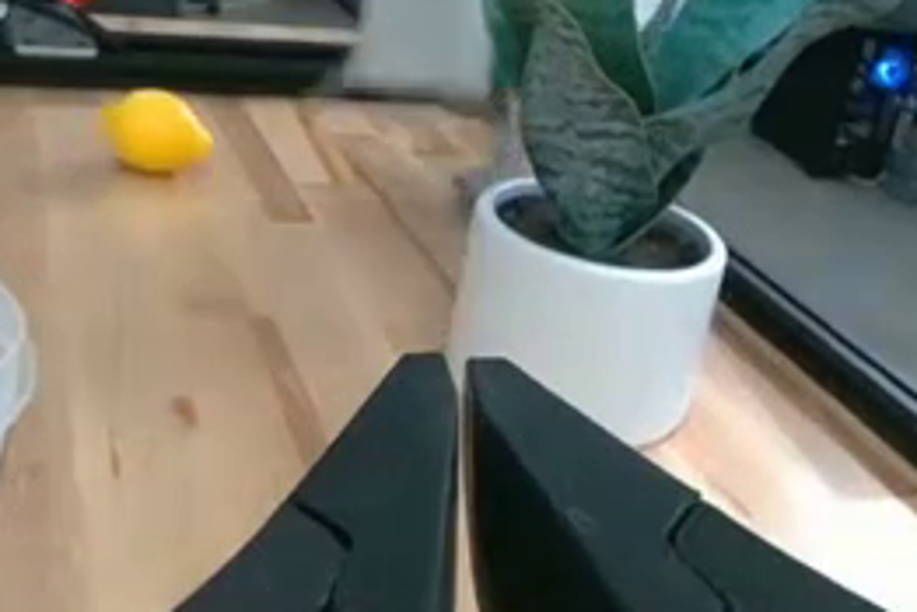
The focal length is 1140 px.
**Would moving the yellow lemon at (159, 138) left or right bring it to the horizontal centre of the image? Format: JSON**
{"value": "right"}

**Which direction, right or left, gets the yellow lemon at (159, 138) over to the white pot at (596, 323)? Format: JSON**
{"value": "right"}

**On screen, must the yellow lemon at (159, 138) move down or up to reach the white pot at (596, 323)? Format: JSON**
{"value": "down"}

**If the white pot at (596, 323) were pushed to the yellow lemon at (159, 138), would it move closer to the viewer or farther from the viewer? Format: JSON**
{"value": "farther"}

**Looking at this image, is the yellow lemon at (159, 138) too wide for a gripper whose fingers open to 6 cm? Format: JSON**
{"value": false}

